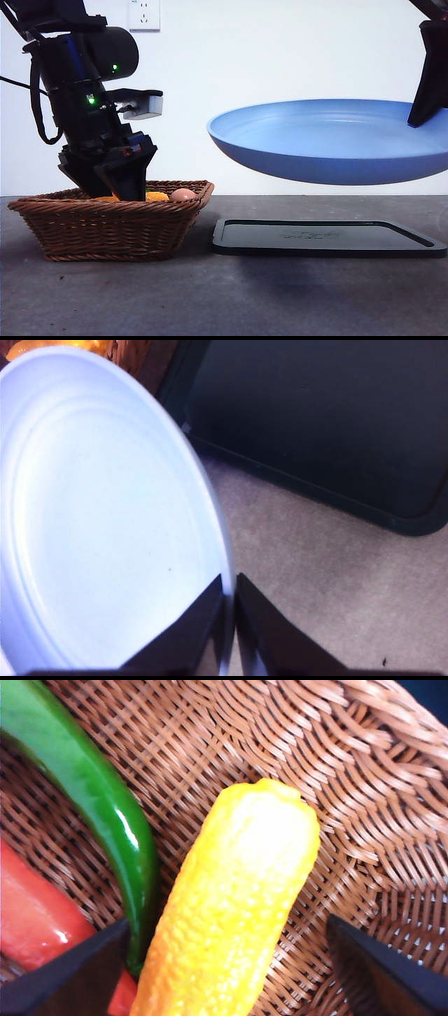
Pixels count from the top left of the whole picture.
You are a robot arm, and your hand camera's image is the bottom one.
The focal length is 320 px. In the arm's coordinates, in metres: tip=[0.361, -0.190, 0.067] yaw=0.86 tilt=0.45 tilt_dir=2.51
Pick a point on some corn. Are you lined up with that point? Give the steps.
Corn: pixel (231, 911)
Spot straight below the gripper: (231, 924)
Gap right in the picture ≈ 0.001 m
Gap up in the picture ≈ 0.007 m
Picture right, in the arm's axes = (cos(yaw), sin(yaw)) = (cos(0.86), sin(0.86)) = (0.652, 0.758)
Picture up, in the arm's axes = (-sin(yaw), cos(yaw)) = (-0.758, 0.652)
Move = gap right × picture right + gap up × picture up = 0.001 × (0.652, 0.758) + 0.007 × (-0.758, 0.652) = (-0.005, 0.005) m
Goal = tip + move = (0.361, -0.190) + (-0.005, 0.005) = (0.356, -0.185) m
Length of the move = √((-0.005)² + 0.005²) = 0.007 m
Lined up (within 0.02 m)? 0.007 < 0.02, so yes
